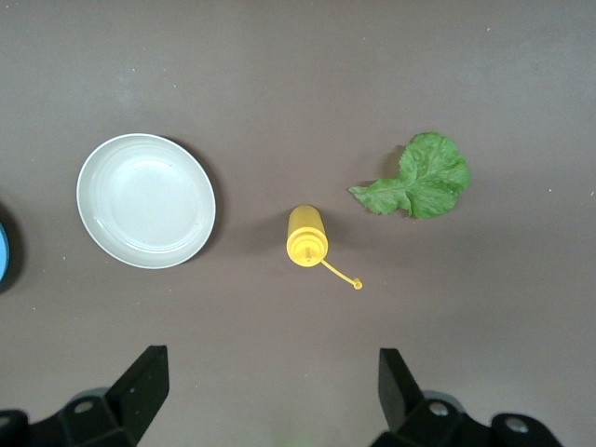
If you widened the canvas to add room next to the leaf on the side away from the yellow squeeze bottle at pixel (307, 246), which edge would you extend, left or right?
Right

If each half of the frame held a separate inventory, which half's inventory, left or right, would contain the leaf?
Right

